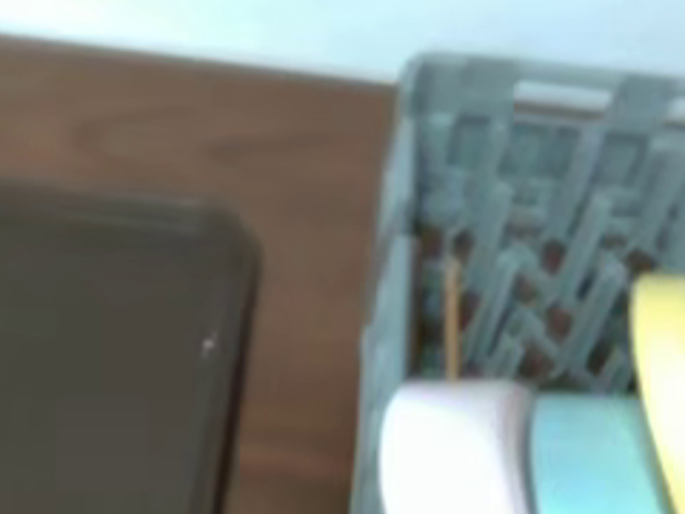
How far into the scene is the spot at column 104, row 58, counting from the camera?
about 28.2 in
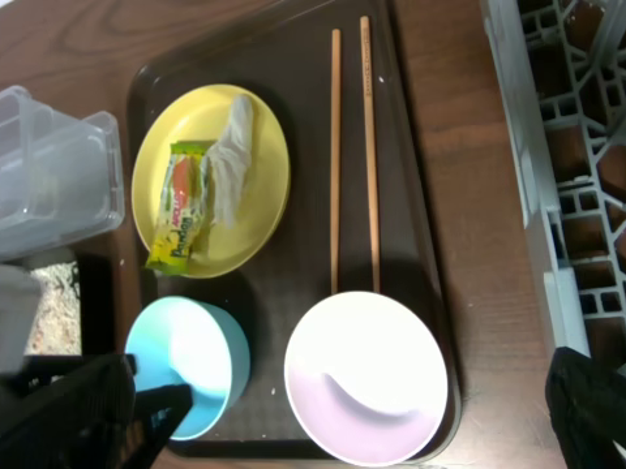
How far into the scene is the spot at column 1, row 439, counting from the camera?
about 2.5 in
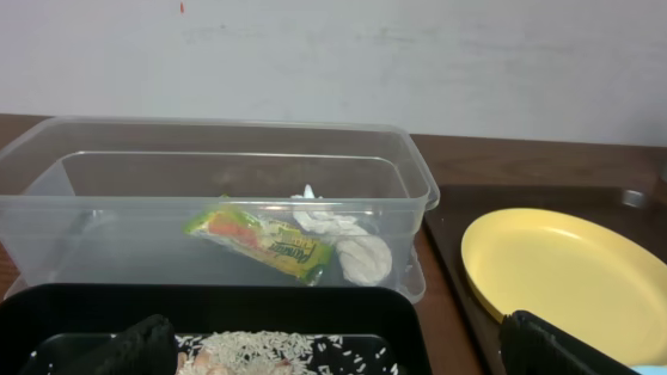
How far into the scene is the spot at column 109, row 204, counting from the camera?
about 9.6 in
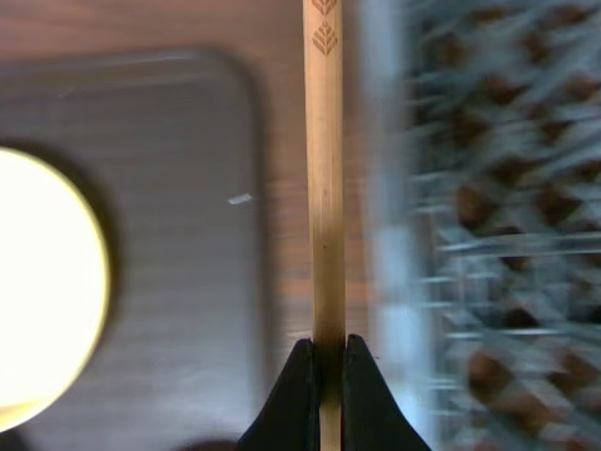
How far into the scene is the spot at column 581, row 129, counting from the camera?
about 10.1 in
